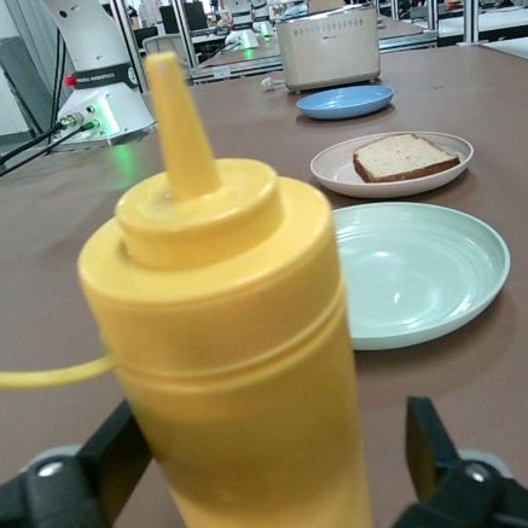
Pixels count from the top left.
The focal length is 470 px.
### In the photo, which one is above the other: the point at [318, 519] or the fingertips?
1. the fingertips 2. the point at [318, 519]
1. the fingertips

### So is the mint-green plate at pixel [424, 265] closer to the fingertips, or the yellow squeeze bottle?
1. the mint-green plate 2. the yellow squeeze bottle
2. the yellow squeeze bottle

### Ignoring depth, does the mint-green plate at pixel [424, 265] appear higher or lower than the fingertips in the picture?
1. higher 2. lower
1. higher

